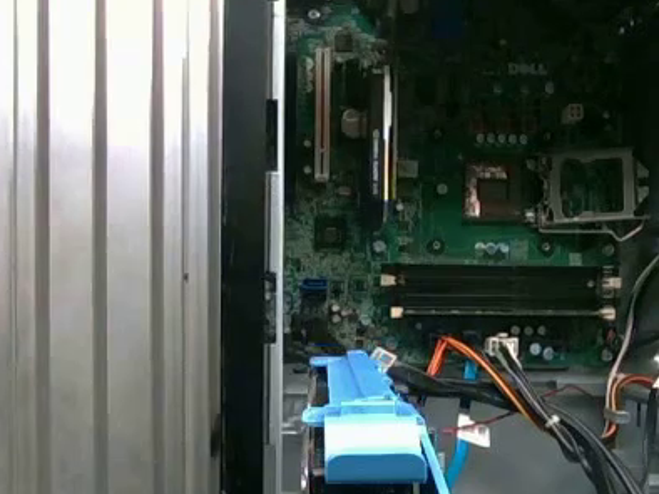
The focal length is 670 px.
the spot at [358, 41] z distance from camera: 0.46 meters
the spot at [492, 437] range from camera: 0.46 meters
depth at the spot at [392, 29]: 0.46 meters
